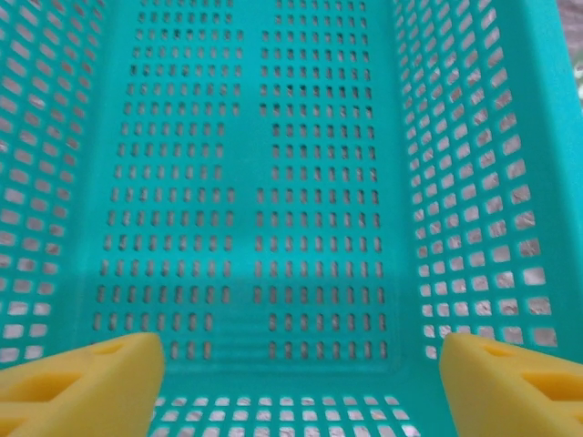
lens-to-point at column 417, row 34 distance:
22.0 cm
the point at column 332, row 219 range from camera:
22.1 cm
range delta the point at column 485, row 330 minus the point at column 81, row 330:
-4.5 cm
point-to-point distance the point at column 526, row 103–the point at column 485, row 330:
9.4 cm
